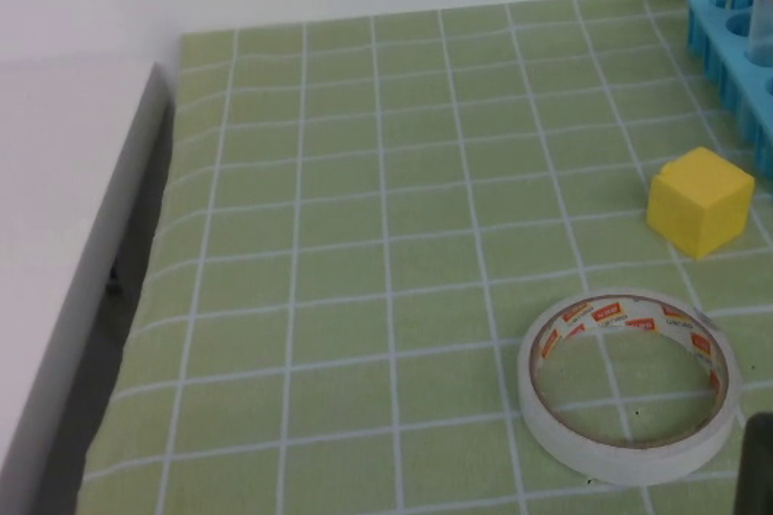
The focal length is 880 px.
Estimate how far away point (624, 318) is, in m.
0.433
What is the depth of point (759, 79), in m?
0.495
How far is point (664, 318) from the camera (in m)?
0.424
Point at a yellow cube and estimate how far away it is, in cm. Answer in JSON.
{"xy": [702, 199], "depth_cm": 44.6}
